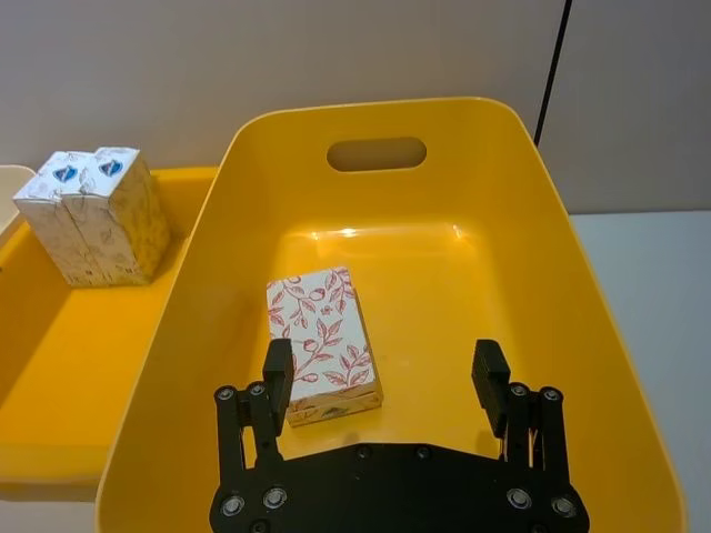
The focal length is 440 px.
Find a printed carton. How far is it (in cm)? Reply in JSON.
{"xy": [322, 342], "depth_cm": 28.4}
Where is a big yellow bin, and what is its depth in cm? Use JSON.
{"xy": [622, 366], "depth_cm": 17.7}
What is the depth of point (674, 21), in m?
0.279
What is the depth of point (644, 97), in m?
0.316
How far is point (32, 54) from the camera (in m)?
0.316
